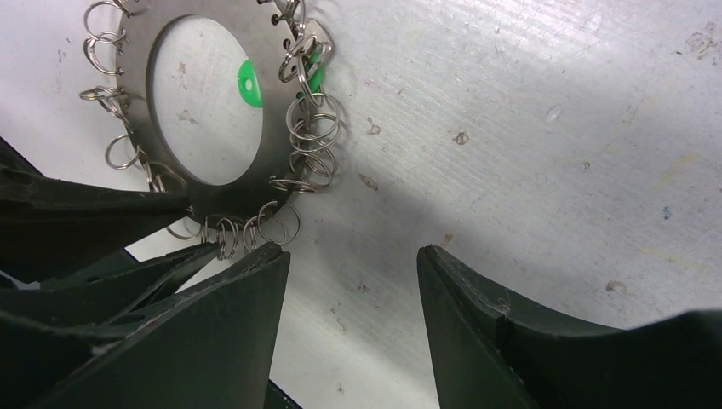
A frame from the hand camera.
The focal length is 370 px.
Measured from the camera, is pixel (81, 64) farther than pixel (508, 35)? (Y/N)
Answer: Y
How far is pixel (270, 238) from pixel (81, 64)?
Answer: About 174 mm apart.
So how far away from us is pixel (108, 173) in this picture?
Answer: Looks like 257 mm.
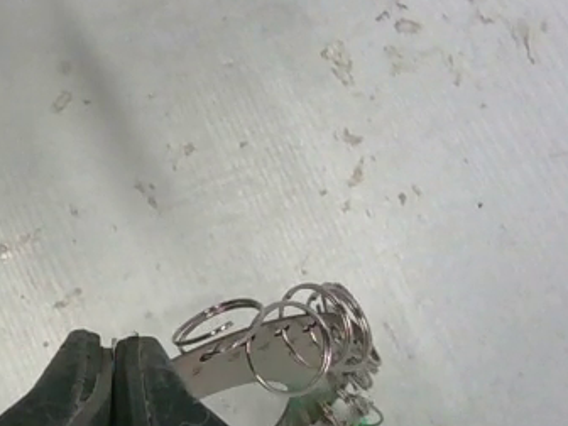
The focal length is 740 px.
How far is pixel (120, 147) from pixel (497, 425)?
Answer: About 189 mm apart.
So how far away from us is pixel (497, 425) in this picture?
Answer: Looks like 298 mm.
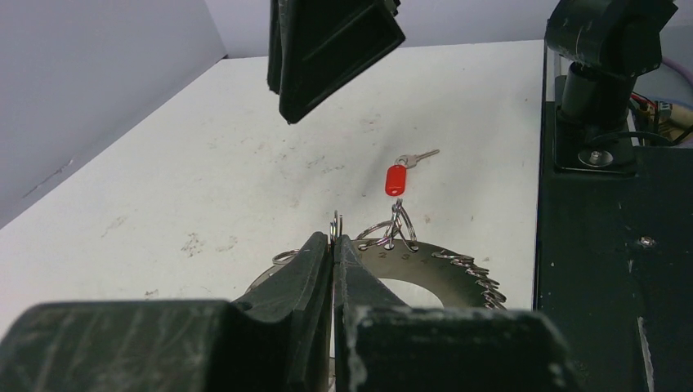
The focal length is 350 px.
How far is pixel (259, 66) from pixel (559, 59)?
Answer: About 569 mm apart.
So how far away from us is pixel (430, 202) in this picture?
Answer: Looks like 373 mm.
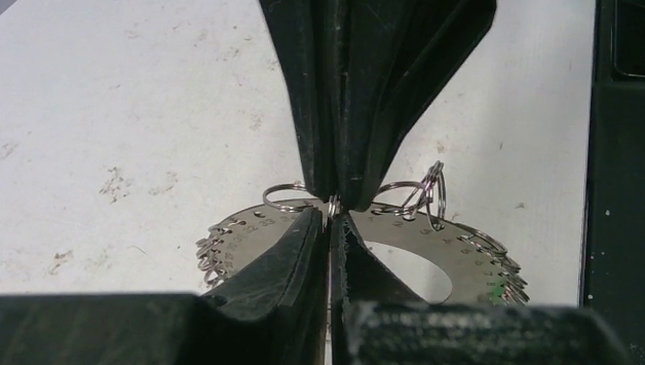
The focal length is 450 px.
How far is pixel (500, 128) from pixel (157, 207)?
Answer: About 268 mm apart.
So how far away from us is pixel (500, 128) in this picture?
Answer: Looks like 322 mm.
